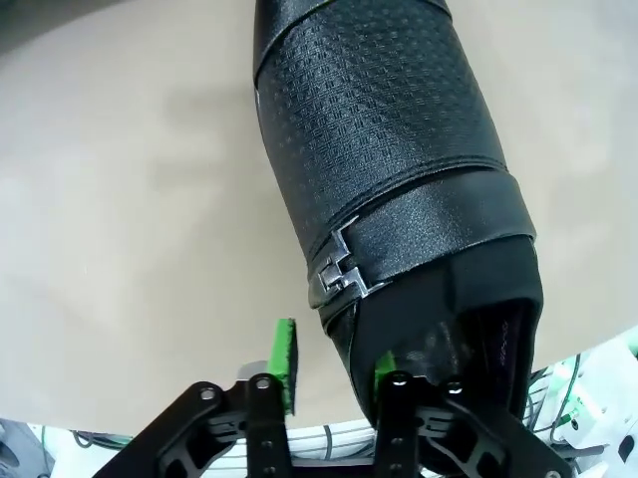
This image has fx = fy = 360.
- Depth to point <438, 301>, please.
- 3.6 in.
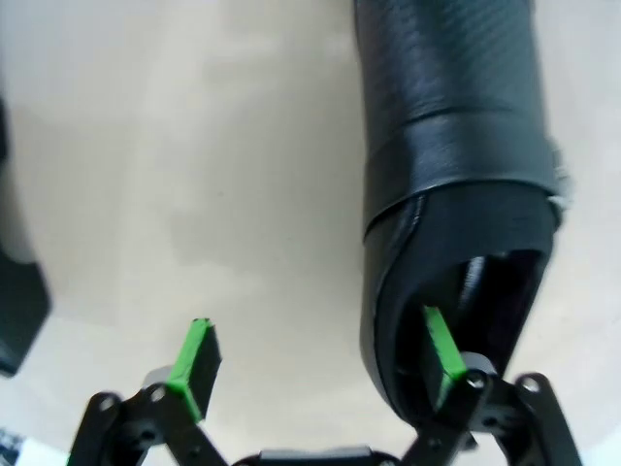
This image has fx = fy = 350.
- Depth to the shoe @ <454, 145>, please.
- 3.5 in.
